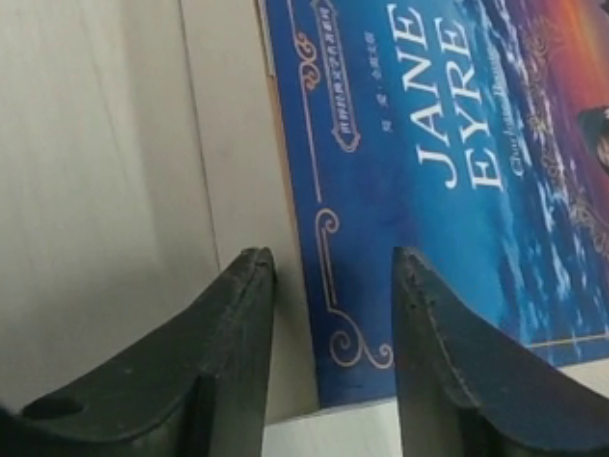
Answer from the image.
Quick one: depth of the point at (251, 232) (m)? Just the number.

0.155

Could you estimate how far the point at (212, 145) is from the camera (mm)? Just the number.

168

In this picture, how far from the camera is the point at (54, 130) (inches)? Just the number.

6.0

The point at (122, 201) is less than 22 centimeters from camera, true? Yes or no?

yes

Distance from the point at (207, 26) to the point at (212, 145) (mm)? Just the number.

28

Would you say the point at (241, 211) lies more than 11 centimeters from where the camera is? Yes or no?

yes

